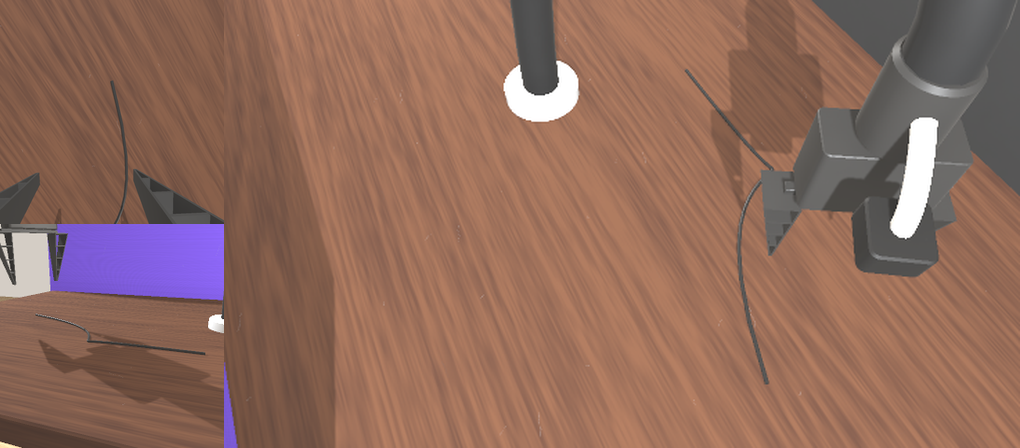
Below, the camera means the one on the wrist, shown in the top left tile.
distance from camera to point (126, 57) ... 0.220 m
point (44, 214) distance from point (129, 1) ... 0.319 m
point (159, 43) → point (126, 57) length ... 0.049 m
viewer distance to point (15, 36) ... 0.197 m
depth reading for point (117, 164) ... 0.235 m
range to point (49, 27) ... 0.202 m
